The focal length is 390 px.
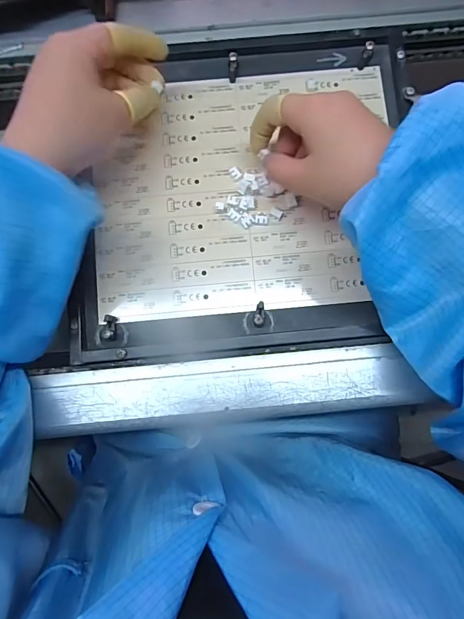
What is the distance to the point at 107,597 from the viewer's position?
0.207m

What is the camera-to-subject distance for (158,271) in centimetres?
33.4

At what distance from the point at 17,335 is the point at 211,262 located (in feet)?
0.504

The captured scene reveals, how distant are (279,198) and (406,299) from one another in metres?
0.137

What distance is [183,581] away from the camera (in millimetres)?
214

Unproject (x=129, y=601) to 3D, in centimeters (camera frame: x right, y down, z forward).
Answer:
(-5.2, 14.8, 20.4)

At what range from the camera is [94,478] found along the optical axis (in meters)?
0.446

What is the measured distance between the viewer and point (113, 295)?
1.089 feet

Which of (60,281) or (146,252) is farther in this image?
(146,252)

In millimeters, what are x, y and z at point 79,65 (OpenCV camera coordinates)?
(-98, -156, 252)

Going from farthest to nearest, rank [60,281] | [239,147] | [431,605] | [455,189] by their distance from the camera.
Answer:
[239,147] > [60,281] > [455,189] > [431,605]

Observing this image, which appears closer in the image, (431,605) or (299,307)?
(431,605)

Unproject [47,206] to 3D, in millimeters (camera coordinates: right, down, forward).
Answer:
(-111, -62, 237)

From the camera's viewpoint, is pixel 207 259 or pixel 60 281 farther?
pixel 207 259

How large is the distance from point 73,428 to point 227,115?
0.293 meters

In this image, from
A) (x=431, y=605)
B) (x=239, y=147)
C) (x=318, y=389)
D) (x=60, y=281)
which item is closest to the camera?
(x=431, y=605)

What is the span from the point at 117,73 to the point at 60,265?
155 mm

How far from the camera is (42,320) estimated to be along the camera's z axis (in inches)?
10.92

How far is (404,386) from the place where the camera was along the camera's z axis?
0.308m

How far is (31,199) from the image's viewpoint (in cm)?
23.0

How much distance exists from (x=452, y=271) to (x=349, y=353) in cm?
10.2

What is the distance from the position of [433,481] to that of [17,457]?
0.292m

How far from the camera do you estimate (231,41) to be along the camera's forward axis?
0.349 metres
